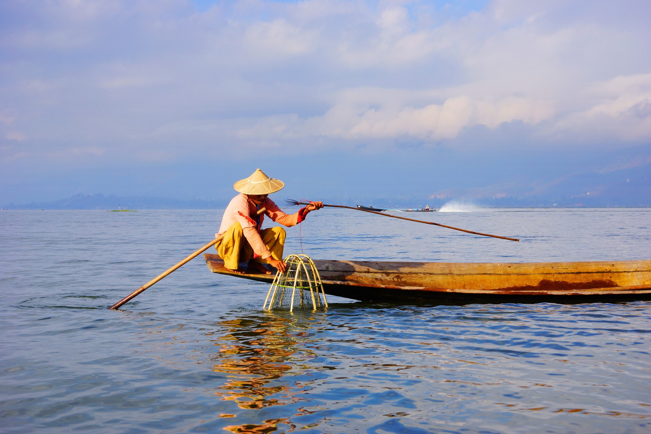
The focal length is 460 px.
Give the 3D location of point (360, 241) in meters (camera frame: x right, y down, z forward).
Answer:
(1.88, 1.31, 25.03)

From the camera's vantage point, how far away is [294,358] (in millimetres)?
4973

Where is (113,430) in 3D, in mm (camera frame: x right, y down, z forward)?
(-1573, 1580, 3436)

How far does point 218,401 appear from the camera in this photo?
12.8 ft

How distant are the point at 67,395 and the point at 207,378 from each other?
119cm

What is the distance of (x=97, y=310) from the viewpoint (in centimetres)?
753

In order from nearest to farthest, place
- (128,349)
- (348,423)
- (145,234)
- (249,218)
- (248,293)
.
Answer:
1. (348,423)
2. (128,349)
3. (249,218)
4. (248,293)
5. (145,234)

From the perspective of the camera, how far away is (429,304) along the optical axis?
301 inches

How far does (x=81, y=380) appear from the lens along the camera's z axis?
439 cm

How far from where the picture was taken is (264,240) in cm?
701

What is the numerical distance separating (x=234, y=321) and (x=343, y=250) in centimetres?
1253

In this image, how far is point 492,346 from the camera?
5.32 metres

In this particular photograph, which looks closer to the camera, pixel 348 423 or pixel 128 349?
pixel 348 423

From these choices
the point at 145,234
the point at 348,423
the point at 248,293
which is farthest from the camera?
the point at 145,234

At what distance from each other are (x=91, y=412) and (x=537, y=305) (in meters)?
6.52

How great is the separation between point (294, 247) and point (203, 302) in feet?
43.4

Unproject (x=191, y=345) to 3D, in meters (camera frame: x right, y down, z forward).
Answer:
(-1.59, 1.53, 5.52)

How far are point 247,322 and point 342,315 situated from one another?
1435 millimetres

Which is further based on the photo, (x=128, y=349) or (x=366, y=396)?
(x=128, y=349)

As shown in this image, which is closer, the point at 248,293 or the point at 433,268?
the point at 433,268

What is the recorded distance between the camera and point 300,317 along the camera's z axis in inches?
273

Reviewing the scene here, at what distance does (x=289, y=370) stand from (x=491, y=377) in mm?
1938

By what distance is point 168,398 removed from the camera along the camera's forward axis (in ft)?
13.0
